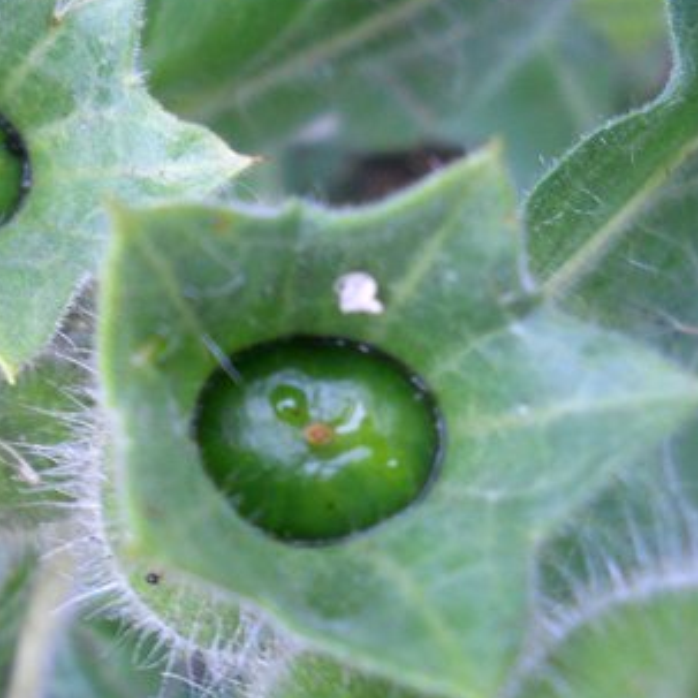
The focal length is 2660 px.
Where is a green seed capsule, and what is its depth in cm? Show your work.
Location: (316, 436)
Opposite edges: (196, 427), (438, 448)
Apparent span = √((438 − 196)² + (448 − 427)²) = 243 px
Physical span ≈ 1.0 cm
Depth = focal length × physical span / apparent span = 2660 × 1.0 / 243 = 10.9 cm
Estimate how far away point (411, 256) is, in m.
0.11
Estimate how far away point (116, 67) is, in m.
0.12
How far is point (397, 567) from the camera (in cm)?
10.4
